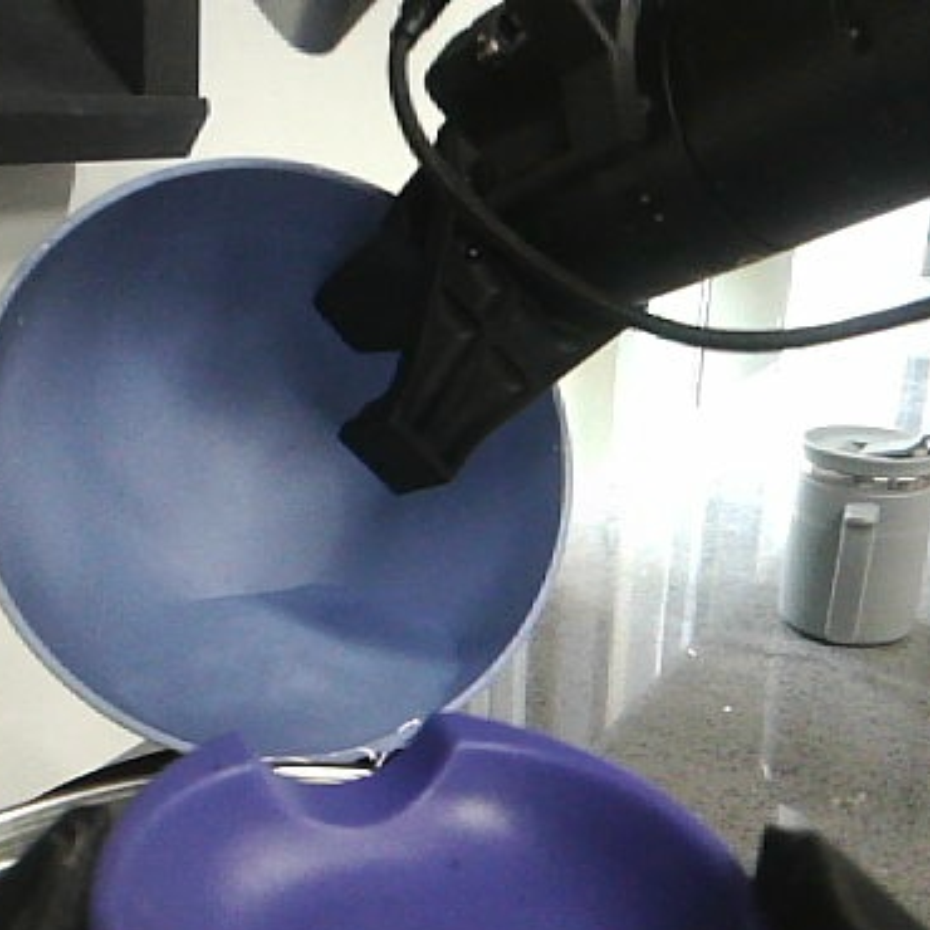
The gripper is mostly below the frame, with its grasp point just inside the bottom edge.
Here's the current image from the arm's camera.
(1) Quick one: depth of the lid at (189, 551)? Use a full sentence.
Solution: In this image, the depth of the lid at (189, 551) is roughly 33 cm.
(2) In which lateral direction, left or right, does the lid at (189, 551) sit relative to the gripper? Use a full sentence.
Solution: To grasp the lid at (189, 551), the jaws have to slide left.
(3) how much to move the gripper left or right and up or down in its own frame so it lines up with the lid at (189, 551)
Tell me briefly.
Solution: It's 6 cm to the left and 4 cm down.
